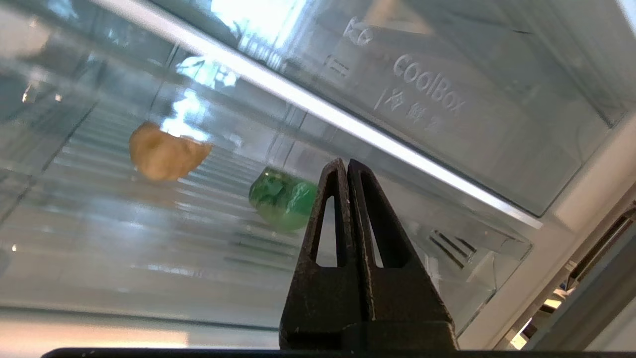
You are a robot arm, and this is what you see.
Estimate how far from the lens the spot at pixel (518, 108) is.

0.233 m

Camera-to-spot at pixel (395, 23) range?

0.173 m

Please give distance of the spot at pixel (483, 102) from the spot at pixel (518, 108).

0.036 m

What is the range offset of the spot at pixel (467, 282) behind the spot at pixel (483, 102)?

0.109 m

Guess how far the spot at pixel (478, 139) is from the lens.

0.234 m

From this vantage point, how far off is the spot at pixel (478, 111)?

0.222 m

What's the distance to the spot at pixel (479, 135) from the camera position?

0.232 m

